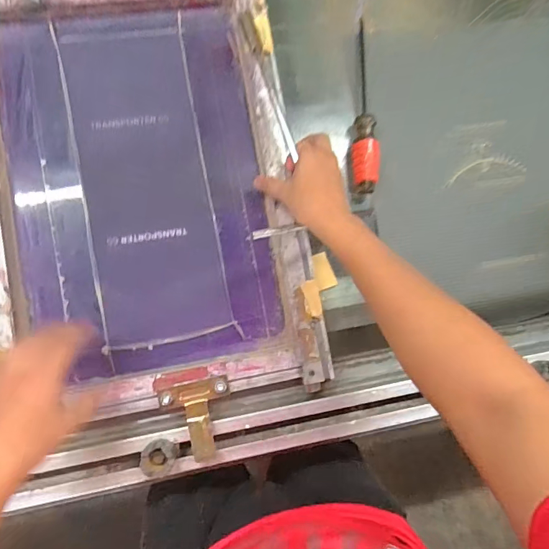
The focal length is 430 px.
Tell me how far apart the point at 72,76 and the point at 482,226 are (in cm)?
58.8

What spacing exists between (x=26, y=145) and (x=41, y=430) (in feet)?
1.139

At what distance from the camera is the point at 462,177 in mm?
609

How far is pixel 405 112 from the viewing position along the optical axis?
0.621 meters

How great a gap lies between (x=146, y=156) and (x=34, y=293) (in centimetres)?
21.8

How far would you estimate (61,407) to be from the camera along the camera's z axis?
0.408 m

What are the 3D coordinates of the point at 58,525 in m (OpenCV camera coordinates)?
(-0.604, 0.699, 1.206)

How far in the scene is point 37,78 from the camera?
0.543 metres

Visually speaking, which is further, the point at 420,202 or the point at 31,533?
the point at 31,533

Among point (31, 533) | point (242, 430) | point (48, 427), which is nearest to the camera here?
point (48, 427)

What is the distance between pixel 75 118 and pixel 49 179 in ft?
0.276

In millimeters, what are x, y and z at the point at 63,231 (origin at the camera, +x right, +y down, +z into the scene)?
(-263, -54, 537)

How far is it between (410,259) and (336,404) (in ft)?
0.746

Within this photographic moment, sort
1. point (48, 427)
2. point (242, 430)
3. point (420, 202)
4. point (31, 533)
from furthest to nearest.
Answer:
point (31, 533) > point (420, 202) > point (242, 430) > point (48, 427)

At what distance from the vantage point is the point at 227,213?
0.566 meters

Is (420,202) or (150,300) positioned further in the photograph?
(420,202)

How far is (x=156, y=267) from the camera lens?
0.554 m

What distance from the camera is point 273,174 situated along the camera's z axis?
1.827ft

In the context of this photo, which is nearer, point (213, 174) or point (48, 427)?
point (48, 427)

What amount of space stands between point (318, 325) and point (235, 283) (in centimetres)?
11.9

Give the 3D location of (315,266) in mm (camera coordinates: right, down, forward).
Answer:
(53, -10, 555)

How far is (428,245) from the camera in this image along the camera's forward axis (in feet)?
2.028

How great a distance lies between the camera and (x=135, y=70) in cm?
56.2
